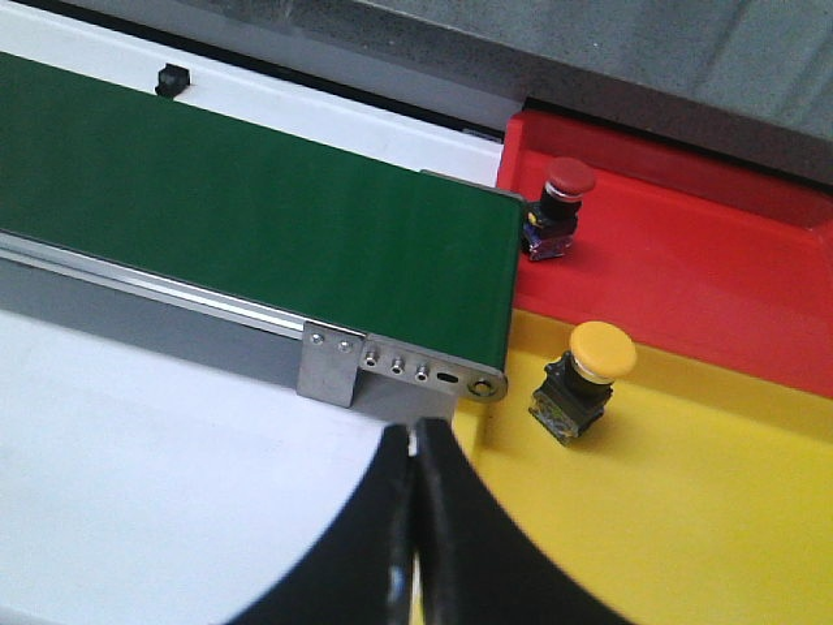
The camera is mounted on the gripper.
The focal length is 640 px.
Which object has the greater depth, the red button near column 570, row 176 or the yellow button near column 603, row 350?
the red button
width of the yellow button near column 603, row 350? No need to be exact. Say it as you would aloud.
thirty-seven millimetres
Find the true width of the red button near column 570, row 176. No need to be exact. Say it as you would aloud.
thirty-four millimetres
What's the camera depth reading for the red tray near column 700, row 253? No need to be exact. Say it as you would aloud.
five hundred forty-nine millimetres
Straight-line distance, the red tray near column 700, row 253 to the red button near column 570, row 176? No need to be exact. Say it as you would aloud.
one hundred sixty-seven millimetres
